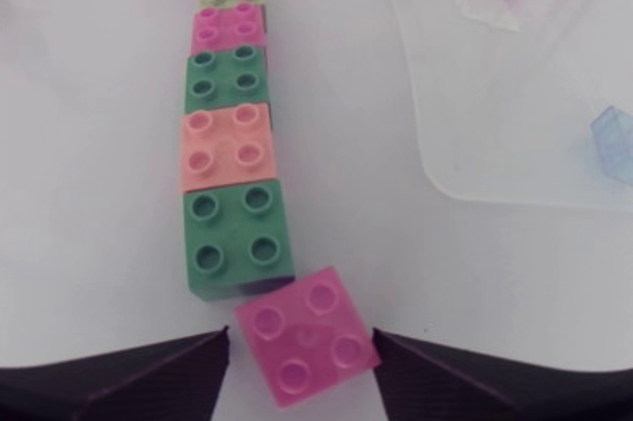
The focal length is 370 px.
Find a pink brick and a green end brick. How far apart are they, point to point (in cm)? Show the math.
Pink brick: at (307, 336), depth: about 11.2 cm
Green end brick: at (239, 245), depth: about 10.7 cm
Gap across the image: about 3.4 cm
Depth gap = 11.2 - 10.7 = 0.5 cm
Straight-line distance = sqrt(gap across the image^2 + depth gap^2) = sqrt(3.4^2 + 0.5^2) = 3.4 cm
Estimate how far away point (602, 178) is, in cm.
14.2
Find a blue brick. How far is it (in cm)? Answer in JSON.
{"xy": [610, 129], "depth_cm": 13.2}
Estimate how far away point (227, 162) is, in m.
0.115
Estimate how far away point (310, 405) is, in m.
0.111
